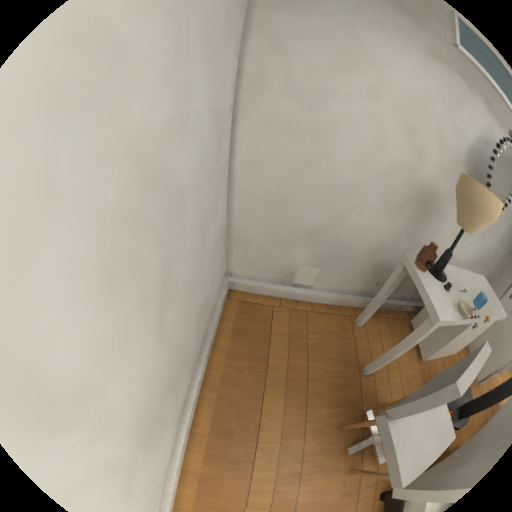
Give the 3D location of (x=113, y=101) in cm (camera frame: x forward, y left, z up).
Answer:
(17.6, 23.3, 25.2)

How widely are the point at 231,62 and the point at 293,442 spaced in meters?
2.014

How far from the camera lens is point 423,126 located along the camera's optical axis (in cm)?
63.2

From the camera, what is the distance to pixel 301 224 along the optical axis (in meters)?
1.223

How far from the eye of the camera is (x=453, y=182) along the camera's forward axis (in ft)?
2.513

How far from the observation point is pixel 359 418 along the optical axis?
0.808 m

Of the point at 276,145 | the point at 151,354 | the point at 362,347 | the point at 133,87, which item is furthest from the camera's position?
the point at 362,347

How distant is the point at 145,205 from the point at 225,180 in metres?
0.745

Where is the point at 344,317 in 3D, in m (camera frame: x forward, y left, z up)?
(1.460, -0.757, -0.526)

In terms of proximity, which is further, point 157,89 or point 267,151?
point 267,151

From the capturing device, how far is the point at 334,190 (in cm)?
103.8

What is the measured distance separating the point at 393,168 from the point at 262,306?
1.365 m

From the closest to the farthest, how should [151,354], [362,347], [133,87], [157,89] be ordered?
[133,87] → [157,89] → [151,354] → [362,347]

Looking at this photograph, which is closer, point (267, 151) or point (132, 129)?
point (132, 129)

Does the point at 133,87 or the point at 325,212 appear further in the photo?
the point at 325,212

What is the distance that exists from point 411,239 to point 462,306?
67.3cm

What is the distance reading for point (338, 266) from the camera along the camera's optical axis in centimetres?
140.6

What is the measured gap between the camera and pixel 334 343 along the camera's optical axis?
4.166 ft

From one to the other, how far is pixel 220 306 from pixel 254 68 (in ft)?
4.949

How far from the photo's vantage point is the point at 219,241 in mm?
1193

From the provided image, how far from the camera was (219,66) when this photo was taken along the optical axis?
474mm

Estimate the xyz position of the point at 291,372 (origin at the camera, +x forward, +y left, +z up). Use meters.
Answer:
(1.089, -0.235, -0.770)

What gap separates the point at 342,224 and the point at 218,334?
113.8 cm
